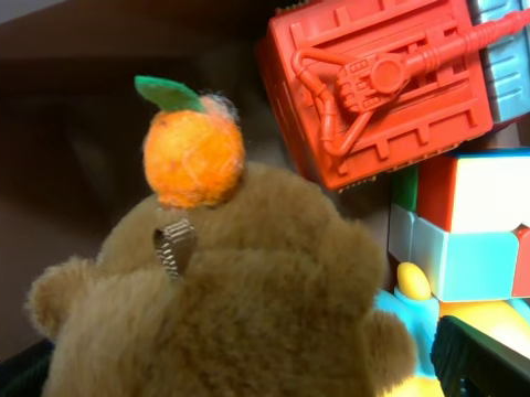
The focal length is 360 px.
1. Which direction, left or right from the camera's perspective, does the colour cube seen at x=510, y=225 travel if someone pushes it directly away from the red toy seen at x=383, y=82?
right
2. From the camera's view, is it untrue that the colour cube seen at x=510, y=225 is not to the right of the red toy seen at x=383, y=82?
yes
